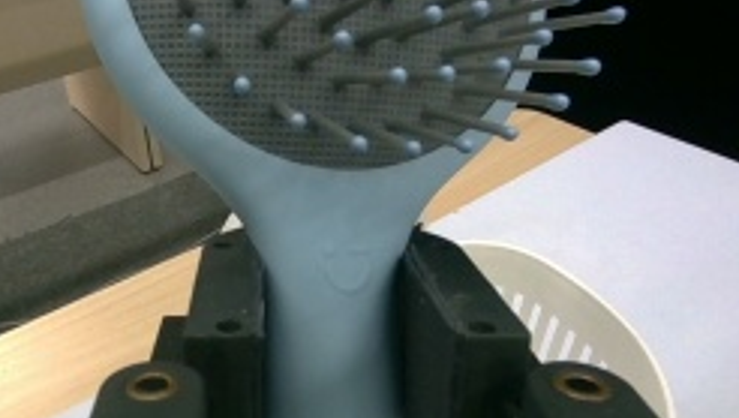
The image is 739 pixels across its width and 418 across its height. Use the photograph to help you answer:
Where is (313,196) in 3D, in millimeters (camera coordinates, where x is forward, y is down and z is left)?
(90, -2, 8)

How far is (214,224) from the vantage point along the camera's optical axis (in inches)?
63.23

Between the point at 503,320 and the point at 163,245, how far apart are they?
153.6 centimetres

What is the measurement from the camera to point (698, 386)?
338 millimetres

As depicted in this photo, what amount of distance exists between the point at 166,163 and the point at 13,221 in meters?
0.451

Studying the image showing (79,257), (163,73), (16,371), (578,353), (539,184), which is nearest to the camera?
(163,73)

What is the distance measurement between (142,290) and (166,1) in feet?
1.161

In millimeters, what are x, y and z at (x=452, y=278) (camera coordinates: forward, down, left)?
(91, 9, -11)

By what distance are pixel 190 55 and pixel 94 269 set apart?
58.75 inches

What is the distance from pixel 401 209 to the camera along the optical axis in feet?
0.310

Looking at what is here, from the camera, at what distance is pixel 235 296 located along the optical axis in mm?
84

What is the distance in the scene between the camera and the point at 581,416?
68 mm

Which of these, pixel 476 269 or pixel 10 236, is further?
pixel 10 236

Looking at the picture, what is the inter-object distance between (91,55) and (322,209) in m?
1.614

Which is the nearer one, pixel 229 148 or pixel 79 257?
pixel 229 148

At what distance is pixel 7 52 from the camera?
54.25 inches

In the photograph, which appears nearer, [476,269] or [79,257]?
[476,269]

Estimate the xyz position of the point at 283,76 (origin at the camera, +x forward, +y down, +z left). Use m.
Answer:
(0.086, -0.017, 0.012)

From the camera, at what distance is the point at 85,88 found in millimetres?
1918

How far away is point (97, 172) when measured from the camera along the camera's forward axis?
5.813ft

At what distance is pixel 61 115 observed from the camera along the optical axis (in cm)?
205.3

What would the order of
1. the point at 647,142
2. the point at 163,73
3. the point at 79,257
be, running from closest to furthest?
the point at 163,73 → the point at 647,142 → the point at 79,257

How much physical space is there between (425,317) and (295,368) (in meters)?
0.020
